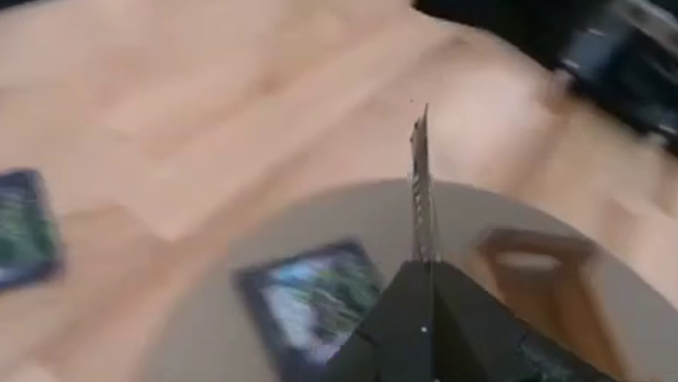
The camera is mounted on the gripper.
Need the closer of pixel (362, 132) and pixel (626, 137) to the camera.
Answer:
pixel (362, 132)
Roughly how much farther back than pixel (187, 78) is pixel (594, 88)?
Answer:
14.4 centimeters
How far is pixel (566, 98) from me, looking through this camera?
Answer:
51.4 centimeters
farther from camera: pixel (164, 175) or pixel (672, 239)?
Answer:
pixel (672, 239)
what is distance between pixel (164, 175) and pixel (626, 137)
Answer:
42.2 centimeters
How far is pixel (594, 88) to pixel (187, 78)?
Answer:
37.9 centimeters
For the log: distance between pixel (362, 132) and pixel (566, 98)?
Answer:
24.3 centimeters
